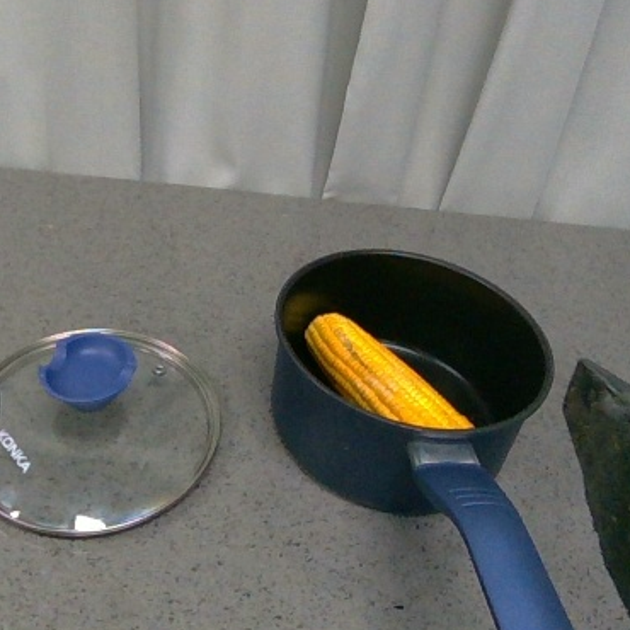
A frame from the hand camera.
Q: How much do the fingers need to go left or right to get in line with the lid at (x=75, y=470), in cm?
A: Close to 9.5 cm left.
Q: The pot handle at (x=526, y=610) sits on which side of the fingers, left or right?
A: The pot handle at (x=526, y=610)? right.
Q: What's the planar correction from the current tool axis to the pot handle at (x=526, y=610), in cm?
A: The gripper should go 10.9 cm right and 17.8 cm down.
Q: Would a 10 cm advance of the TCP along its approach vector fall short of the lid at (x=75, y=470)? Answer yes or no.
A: yes
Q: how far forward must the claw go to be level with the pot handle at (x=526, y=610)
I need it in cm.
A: Approx. 7.5 cm.
